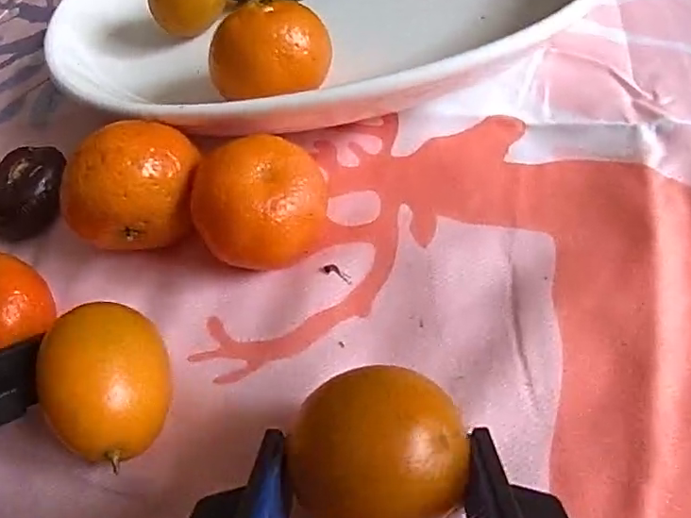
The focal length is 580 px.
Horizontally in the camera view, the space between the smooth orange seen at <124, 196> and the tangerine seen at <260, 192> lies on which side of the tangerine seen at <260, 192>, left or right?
left
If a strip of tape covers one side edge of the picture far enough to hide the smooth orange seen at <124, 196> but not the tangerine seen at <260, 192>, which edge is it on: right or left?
left
